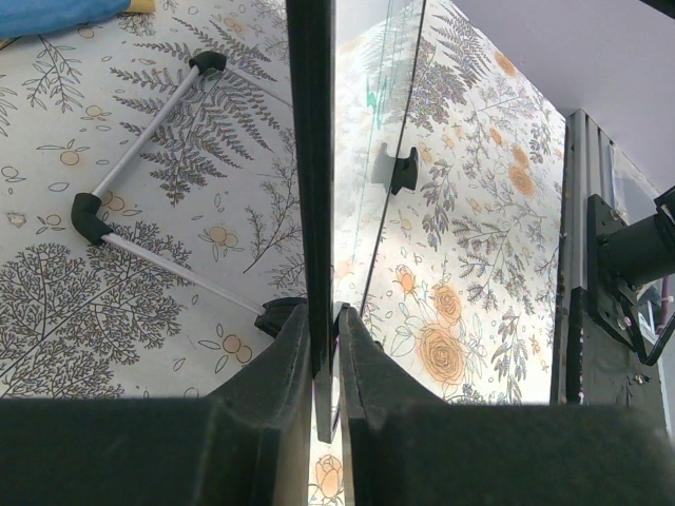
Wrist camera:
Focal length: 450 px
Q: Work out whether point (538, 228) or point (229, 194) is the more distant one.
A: Point (538, 228).
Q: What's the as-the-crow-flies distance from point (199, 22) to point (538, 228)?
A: 35.5 centimetres.
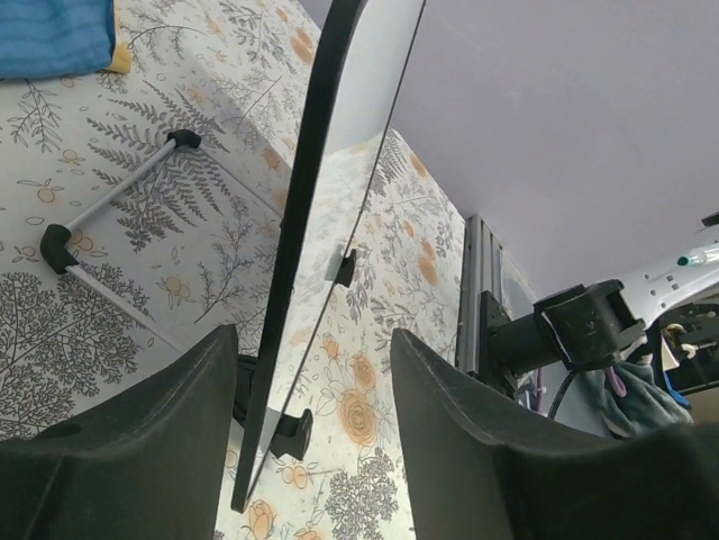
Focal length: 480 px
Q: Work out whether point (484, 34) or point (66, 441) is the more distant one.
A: Point (484, 34).
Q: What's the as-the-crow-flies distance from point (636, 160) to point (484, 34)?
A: 29.8 centimetres.
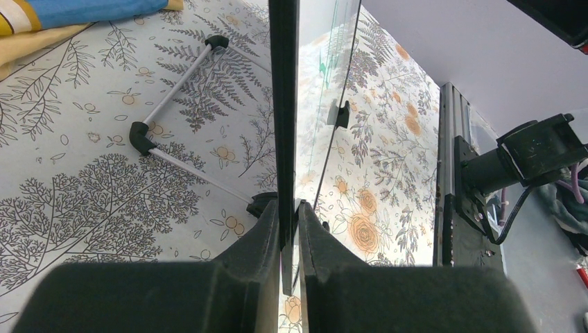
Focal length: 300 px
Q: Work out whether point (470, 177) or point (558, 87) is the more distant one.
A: Point (558, 87).
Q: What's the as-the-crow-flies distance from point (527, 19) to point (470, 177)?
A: 37.0 centimetres.
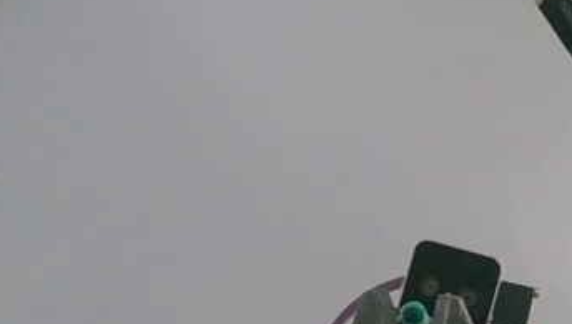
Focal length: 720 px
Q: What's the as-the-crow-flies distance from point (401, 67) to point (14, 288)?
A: 50.6 centimetres.
